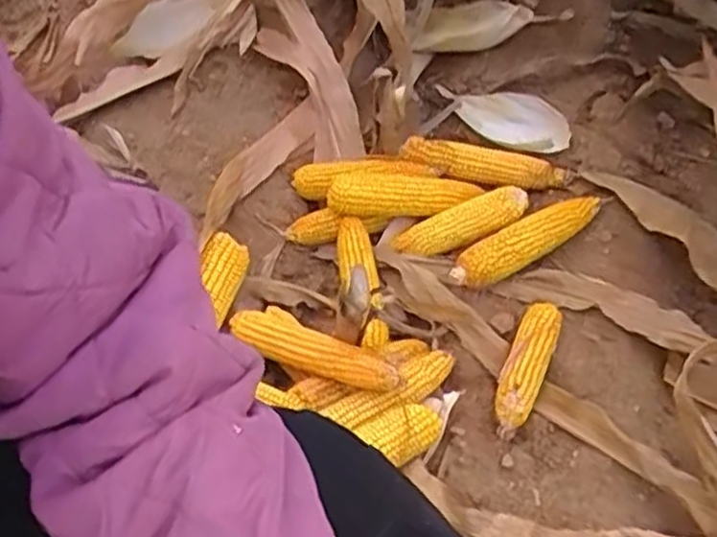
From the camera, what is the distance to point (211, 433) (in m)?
0.31

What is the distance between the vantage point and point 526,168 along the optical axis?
98.8 cm

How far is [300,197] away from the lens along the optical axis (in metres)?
1.04

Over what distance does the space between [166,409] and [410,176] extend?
71.6 cm

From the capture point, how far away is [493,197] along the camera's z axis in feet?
3.04

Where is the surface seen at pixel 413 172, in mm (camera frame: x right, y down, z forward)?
(73, -127, 995)

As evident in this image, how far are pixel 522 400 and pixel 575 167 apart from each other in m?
0.35

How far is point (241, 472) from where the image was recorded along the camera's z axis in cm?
30.9

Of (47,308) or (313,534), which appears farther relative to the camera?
(313,534)

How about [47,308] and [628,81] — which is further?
[628,81]

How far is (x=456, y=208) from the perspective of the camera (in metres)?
0.96

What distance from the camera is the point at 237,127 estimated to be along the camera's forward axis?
1.09m

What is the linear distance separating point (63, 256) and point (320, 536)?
0.15m

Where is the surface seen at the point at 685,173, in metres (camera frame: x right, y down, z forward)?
(0.442, -0.129, 1.020)

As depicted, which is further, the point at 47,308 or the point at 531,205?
the point at 531,205

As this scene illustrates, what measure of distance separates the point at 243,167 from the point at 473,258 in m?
0.35

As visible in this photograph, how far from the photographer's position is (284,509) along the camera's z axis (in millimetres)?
312

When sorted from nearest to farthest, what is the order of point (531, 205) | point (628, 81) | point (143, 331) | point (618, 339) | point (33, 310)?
point (33, 310) → point (143, 331) → point (618, 339) → point (531, 205) → point (628, 81)

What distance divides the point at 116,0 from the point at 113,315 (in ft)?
2.92

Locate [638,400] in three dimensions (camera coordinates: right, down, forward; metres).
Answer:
(0.302, 0.142, 0.814)

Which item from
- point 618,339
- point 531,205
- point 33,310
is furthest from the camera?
point 531,205

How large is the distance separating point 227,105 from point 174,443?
879mm

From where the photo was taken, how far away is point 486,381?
85.4 cm
